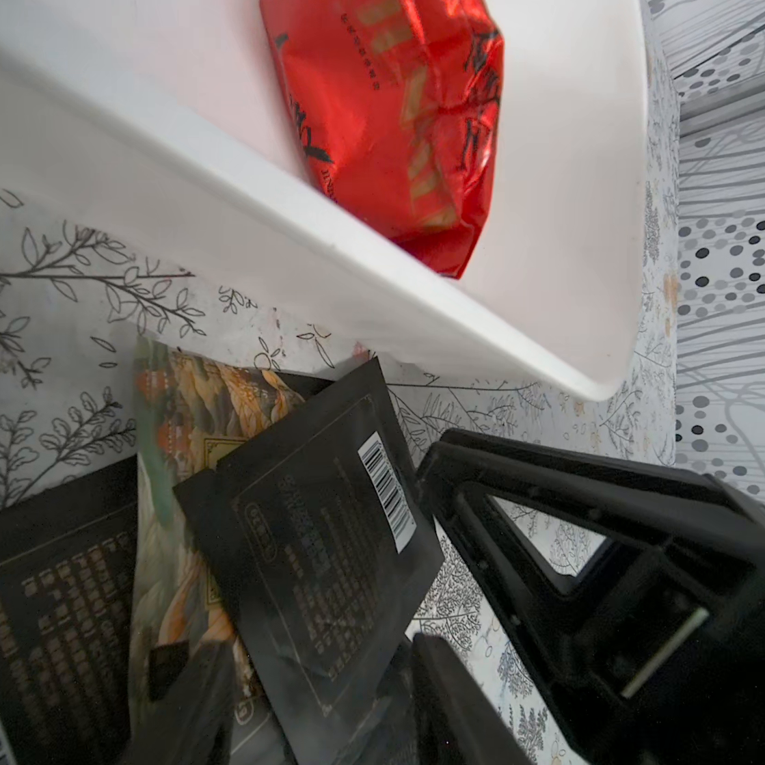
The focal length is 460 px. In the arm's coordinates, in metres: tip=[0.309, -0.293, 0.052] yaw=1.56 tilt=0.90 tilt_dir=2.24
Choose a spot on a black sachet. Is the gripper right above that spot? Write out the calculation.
Black sachet: pixel (320, 550)
Spot straight below the gripper: (253, 624)
Gap right in the image ≈ 0.024 m
Gap up in the image ≈ 0.012 m
Image right, in the arm's axes = (cos(yaw), sin(yaw)) = (cos(1.56), sin(1.56)) = (0.011, 1.000)
Image up, in the arm's axes = (-sin(yaw), cos(yaw)) = (-1.000, 0.011)
Move = gap right × image right + gap up × image up = 0.024 × (0.011, 1.000) + 0.012 × (-1.000, 0.011) = (-0.012, 0.024) m
New position = tip + move = (0.309, -0.293) + (-0.012, 0.024) = (0.297, -0.269) m
Distance to move = √((-0.012)² + 0.024²) = 0.027 m
Lined up (within 0.02 m)? 0.027 ≥ 0.02, so no
